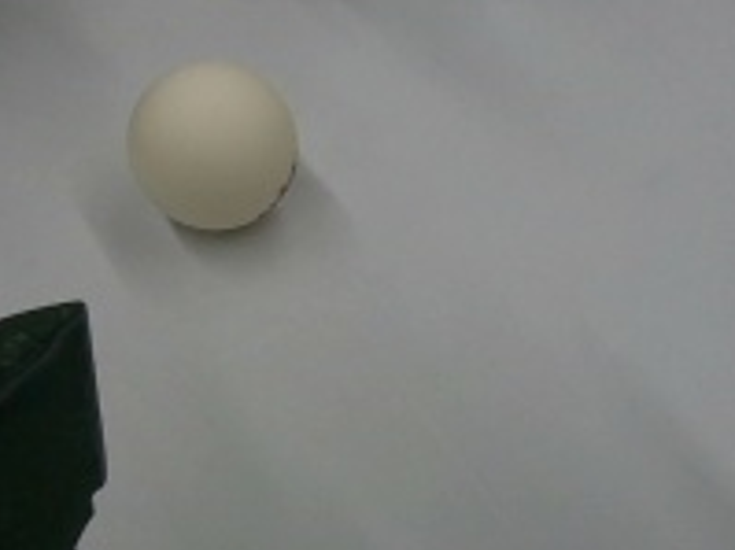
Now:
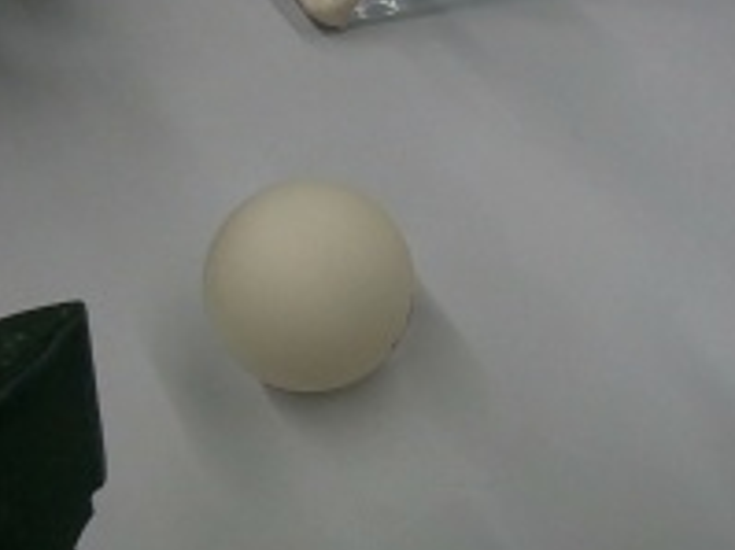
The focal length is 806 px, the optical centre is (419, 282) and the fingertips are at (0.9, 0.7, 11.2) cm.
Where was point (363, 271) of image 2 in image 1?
[256, 129]
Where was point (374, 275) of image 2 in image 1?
[265, 133]
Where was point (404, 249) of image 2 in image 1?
[289, 119]
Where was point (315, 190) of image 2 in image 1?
[219, 69]
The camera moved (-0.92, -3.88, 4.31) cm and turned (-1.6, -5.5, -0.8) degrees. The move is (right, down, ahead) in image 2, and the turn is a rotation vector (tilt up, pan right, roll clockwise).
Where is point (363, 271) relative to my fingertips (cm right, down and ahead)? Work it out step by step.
Match in image 1: (256, 129)
Lens distortion: small
With the camera's turn undone = (256, 129) rotated by (1.6, 5.5, 0.8) degrees = (337, 106)
Parallax in y = 106 - 271 = -165 px
Pixels from centre = 106 - 282 = -176 px
Depth = (focal length × move down - pixels from centre × move ahead) / parallax = (806 × (-3.88) - (-176) × 4.31) / (-165) = (-3127.28 - (-758.56)) / (-165) = -2368.72 / (-165) = 14.4 cm
Right of the camera = (x - centre x) × depth / focal length = (363 - 419) × 14.4 / 806 = -1.0 cm
Down from the camera = (y - centre y) × depth / focal length = (271 - 282) × 14.4 / 806 = -0.2 cm
Offset = (right, down, depth) - fingertips = (-1.0, -0.2, 14.4) - (0.9, 0.7, 11.2) = (-1.9, -0.9, 3.2) cm
Would closing now pinch that exact spot? no
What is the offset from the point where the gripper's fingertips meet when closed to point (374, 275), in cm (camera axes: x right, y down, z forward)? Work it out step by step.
Match in image 1: (265, 133)
Lens distortion: small
With the camera's turn undone = (265, 133) rotated by (1.6, 5.5, 0.8) degrees = (346, 110)
Parallax in y = 110 - 275 = -165 px
Pixels from centre = 110 - 282 = -172 px
Depth = (focal length × move down - pixels from centre × move ahead) / parallax = (806 × (-3.88) - (-172) × 4.31) / (-165) = (-3127.28 - (-741.32)) / (-165) = -2385.96 / (-165) = 14.5 cm
Right of the camera = (x - centre x) × depth / focal length = (374 - 419) × 14.5 / 806 = -0.8 cm
Down from the camera = (y - centre y) × depth / focal length = (275 - 282) × 14.5 / 806 = -0.1 cm
Offset = (right, down, depth) - fingertips = (-0.8, -0.1, 14.5) - (0.9, 0.7, 11.2) = (-1.7, -0.8, 3.3) cm
Would closing now pinch that exact spot? no
